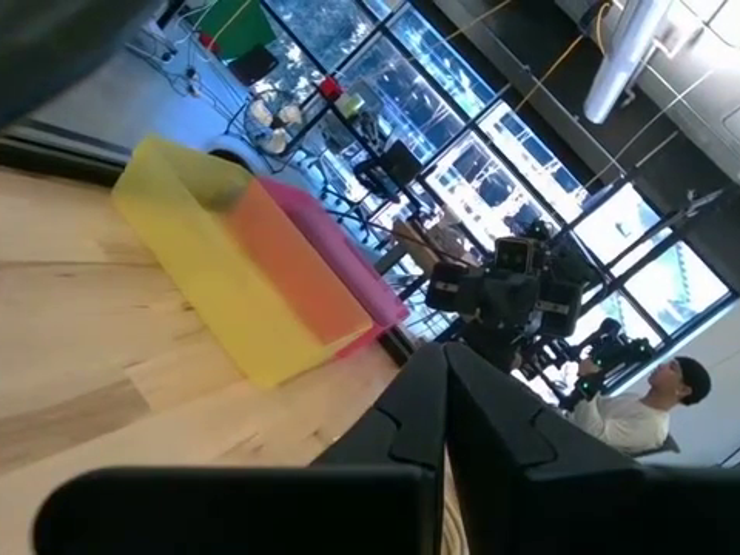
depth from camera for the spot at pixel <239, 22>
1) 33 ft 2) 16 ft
2
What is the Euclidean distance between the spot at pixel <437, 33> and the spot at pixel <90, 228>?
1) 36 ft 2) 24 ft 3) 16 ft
3
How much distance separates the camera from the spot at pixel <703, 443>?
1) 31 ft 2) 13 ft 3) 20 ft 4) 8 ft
2
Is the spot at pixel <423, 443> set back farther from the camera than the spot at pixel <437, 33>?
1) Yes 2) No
2
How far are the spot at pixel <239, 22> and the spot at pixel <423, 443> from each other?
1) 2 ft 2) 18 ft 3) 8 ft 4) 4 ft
2
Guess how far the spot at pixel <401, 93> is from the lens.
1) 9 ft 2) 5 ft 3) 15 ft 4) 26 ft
3
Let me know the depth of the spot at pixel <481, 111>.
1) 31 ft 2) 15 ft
2
